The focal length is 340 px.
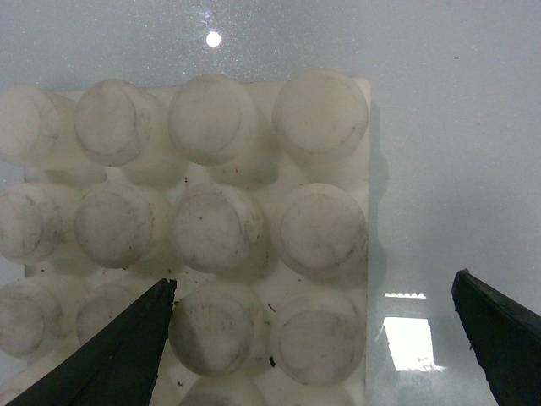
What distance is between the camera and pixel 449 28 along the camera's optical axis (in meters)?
0.124

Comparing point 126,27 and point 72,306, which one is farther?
point 126,27

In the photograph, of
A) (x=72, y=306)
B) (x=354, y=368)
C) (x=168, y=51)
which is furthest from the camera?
(x=168, y=51)

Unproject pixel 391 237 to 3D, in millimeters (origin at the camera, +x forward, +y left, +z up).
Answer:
(128, -46, -11)

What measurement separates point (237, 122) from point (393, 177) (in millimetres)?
66

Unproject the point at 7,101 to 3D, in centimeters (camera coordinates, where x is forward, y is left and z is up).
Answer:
(10.5, 8.3, 3.3)

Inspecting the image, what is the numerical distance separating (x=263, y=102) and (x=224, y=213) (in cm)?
4.4

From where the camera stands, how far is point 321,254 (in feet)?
0.301

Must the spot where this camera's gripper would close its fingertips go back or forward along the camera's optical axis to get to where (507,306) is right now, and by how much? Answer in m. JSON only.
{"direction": "back", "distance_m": 0.020}

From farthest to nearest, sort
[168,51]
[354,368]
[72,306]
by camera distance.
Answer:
[168,51], [72,306], [354,368]

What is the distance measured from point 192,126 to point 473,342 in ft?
0.321

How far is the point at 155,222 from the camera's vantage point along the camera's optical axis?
103 millimetres

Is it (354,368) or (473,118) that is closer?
(354,368)

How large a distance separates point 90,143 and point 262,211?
0.187 ft

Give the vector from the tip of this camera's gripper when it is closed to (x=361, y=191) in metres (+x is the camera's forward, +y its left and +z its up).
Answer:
(0.013, -0.023, 0.028)

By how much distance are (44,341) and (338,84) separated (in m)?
0.119

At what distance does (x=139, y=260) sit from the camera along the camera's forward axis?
104 mm

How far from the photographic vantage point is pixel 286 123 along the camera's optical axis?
0.095 metres

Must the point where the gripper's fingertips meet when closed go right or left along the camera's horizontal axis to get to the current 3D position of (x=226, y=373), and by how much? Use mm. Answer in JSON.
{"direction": "left", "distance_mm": 21}

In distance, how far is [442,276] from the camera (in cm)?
12.6

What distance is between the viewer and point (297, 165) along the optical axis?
0.374 feet

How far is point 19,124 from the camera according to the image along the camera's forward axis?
104 millimetres

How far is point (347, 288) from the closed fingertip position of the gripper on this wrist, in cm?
2.0

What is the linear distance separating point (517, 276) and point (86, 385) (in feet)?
0.457

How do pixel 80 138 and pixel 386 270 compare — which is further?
pixel 386 270

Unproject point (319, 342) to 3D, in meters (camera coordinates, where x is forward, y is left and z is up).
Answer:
(0.091, -0.013, -0.037)

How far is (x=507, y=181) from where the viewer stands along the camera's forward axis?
12.2cm
